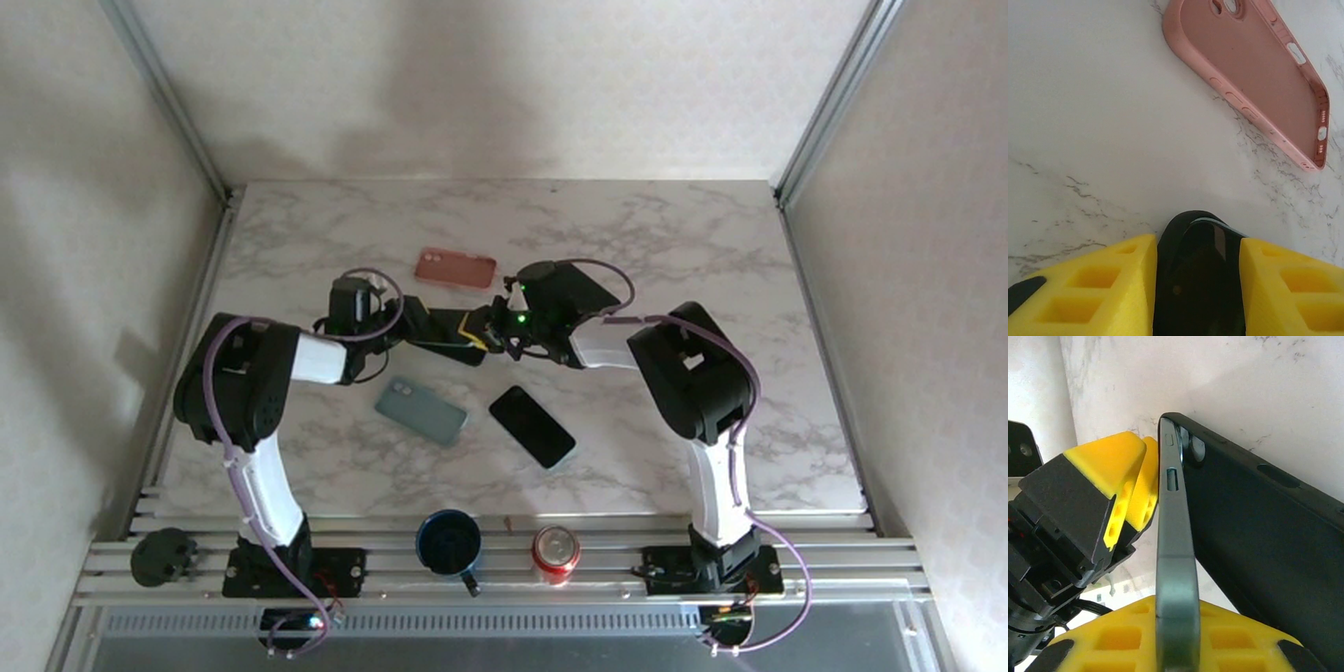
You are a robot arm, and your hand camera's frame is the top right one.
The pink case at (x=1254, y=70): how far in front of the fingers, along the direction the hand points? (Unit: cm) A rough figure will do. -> 10 cm
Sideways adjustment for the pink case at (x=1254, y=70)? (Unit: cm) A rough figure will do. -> right: 3 cm
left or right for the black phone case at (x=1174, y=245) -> left
